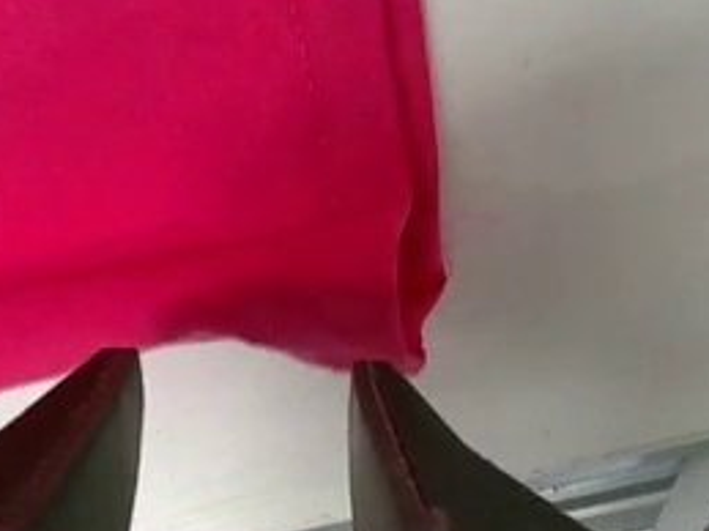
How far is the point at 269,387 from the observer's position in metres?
0.201

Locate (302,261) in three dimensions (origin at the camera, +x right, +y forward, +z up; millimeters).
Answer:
(-9, 180, 1)

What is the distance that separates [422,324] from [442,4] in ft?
0.186

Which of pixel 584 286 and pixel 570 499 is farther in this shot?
pixel 570 499

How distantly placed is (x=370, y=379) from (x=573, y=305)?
6.2cm

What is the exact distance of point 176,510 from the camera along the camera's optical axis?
0.223 meters

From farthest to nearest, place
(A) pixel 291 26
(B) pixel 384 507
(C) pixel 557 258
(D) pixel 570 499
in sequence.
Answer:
(D) pixel 570 499 > (C) pixel 557 258 > (A) pixel 291 26 > (B) pixel 384 507

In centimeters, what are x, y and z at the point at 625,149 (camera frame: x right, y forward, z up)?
(4.1, 16.7, 1.8)

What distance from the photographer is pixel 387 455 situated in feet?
0.352

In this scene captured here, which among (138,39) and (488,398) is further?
(488,398)

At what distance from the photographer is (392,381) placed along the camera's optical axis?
134mm

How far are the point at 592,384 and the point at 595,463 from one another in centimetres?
2.3

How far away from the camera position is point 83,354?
0.199m

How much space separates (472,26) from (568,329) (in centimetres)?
5.8

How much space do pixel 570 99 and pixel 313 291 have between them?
0.053 meters

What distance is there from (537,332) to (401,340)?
0.080ft

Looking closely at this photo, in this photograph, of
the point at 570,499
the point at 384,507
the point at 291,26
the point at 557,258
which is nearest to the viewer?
the point at 384,507

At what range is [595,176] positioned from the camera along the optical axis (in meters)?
0.170

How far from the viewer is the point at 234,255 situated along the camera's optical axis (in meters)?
0.183

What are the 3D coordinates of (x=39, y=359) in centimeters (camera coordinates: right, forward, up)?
(-6.0, 20.0, -1.8)

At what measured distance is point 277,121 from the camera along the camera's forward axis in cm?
16.8

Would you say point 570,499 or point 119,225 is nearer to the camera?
point 119,225

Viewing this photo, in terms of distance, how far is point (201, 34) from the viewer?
161 millimetres
